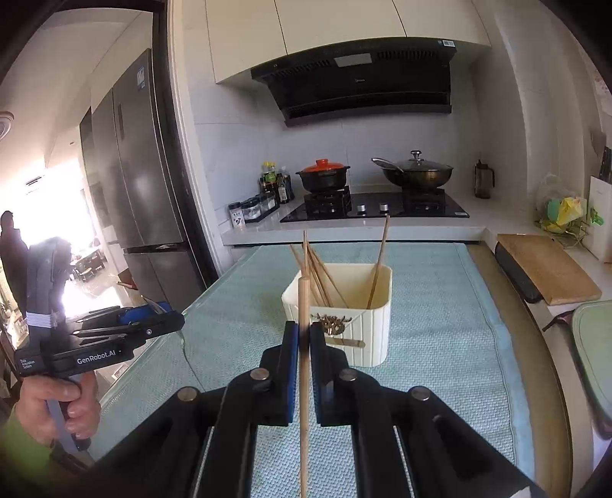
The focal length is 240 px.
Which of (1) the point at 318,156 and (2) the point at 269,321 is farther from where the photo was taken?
(1) the point at 318,156

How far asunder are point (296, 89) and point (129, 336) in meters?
1.20

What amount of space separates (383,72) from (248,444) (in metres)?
1.21

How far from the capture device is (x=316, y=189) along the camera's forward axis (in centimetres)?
100.7

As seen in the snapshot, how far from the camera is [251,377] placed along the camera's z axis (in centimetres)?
7.9

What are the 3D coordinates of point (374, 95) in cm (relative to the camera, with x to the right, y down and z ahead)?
(34.2, -80.1, 86.1)

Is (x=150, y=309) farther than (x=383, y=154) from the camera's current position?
No

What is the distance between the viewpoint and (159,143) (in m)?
0.79

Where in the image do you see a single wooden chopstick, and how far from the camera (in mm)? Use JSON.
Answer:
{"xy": [303, 383], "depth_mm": 124}

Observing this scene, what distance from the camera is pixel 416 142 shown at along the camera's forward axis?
1005 mm

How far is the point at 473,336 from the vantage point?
329 mm

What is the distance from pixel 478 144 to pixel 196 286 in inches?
65.83

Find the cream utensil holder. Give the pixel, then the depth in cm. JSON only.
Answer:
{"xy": [375, 330], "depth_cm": 30.6}

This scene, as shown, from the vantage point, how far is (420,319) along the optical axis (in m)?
0.42

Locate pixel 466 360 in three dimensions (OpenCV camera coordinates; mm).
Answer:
(276, 160, 301)

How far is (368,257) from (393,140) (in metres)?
0.79

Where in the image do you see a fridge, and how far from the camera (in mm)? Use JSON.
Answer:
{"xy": [142, 184], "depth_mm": 944}

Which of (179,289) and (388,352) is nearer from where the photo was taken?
(388,352)

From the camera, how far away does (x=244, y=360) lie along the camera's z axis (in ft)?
1.35

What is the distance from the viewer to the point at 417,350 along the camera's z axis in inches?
13.91
